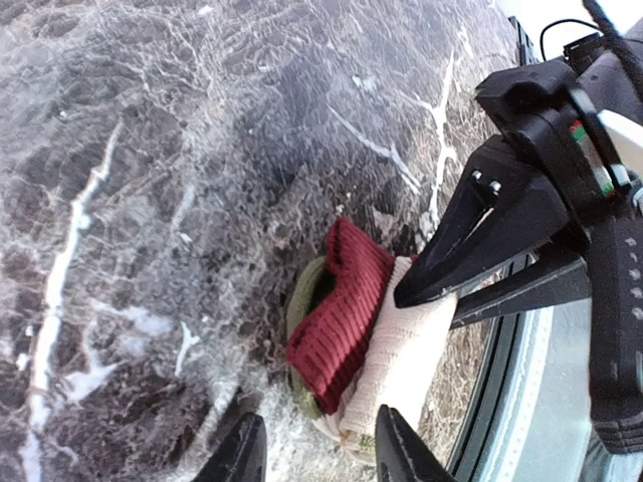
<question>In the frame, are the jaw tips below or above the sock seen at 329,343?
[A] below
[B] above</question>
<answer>A</answer>
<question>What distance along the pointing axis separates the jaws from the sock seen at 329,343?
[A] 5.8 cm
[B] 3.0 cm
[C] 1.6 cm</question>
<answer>B</answer>
